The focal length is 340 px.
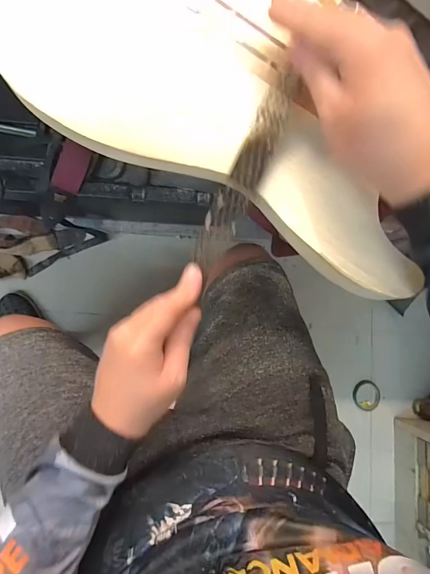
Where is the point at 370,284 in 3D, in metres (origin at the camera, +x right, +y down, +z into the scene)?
(0.139, -0.002, 0.305)

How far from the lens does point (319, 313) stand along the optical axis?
1238 mm

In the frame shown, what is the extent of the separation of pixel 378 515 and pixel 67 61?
1367 millimetres

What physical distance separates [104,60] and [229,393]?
413mm

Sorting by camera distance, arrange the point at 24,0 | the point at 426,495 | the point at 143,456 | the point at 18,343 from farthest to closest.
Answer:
the point at 426,495, the point at 18,343, the point at 143,456, the point at 24,0

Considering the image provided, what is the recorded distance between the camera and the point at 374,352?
1.110 metres

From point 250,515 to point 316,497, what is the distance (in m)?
0.095

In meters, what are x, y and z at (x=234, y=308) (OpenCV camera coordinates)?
(0.030, 0.033, 0.527)

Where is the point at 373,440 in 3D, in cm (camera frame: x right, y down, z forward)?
(51.4, 49.7, 111.1)

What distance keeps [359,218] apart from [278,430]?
297 mm

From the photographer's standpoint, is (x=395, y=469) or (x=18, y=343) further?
(x=395, y=469)

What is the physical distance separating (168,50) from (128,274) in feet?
2.652

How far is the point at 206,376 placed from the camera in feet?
1.714

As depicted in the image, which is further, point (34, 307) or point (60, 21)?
point (34, 307)

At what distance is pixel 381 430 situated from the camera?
3.668 ft

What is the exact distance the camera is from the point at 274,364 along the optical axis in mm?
489

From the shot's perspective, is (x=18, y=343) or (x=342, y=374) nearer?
(x=18, y=343)

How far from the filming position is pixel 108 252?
1.047 m

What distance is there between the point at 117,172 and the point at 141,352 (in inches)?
20.05

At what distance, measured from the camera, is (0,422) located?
45.5 centimetres

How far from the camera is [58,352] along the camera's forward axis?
1.651 ft

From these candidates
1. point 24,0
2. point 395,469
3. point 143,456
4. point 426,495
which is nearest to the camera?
point 24,0

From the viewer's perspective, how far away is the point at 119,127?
0.315 metres
